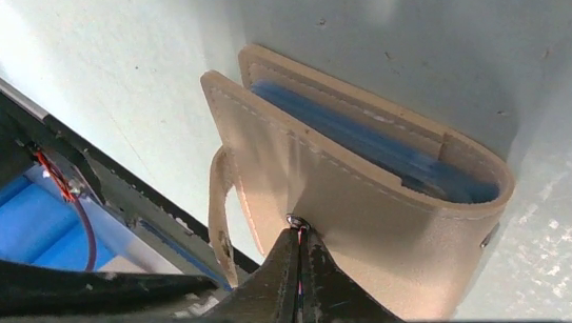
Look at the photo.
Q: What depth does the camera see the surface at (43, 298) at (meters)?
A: Looks like 0.105 meters.
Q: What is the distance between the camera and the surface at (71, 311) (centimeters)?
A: Approximately 10.9 centimeters.
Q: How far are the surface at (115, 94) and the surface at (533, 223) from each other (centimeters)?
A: roughly 18.4 centimeters
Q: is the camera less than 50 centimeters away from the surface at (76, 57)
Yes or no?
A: yes
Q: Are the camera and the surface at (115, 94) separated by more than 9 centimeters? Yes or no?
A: yes
